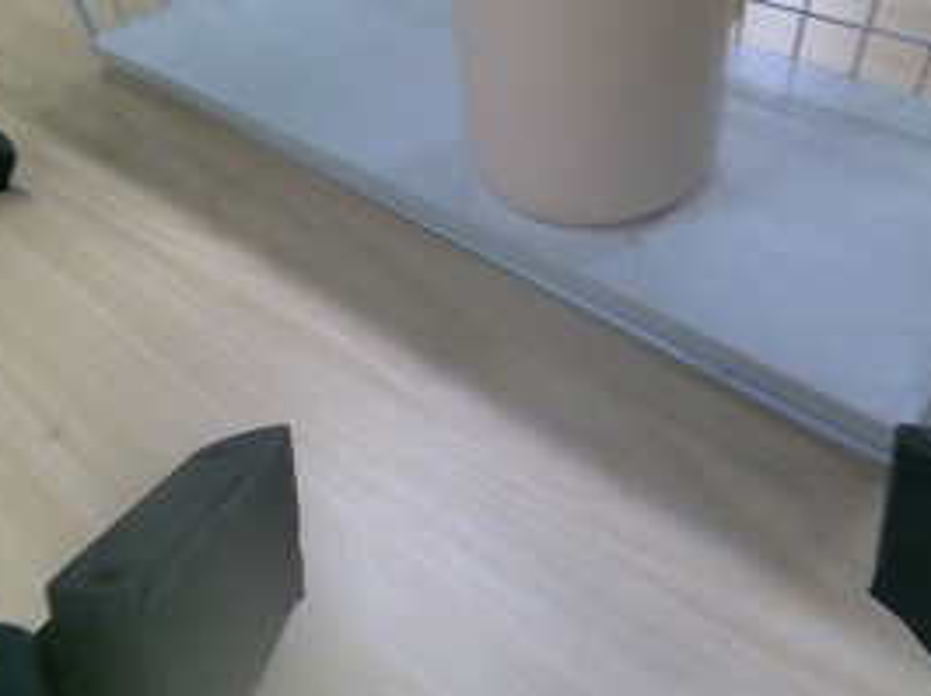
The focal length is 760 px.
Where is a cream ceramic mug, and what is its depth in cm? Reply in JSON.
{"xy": [589, 75], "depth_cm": 20.2}
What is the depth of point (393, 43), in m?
0.336
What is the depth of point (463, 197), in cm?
26.2
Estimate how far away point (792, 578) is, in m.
0.185
